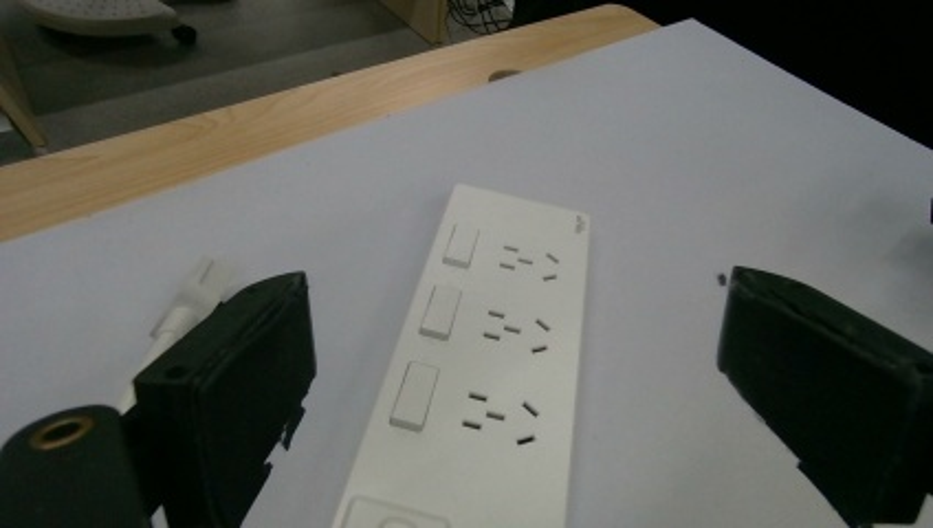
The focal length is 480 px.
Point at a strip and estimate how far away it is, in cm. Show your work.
Position in the image: (485, 364)
Edges: (393, 355), (578, 371)
Size in pixels = sqrt((578 - 393)**2 + (371 - 355)**2) = 186 px
True size ~ 8.5 cm
Depth = focal length * true size / size in pixels = 480 * 8.5 / 186 = 21.9 cm
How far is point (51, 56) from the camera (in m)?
1.366
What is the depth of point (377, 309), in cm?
25.9
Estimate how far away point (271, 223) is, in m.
0.288
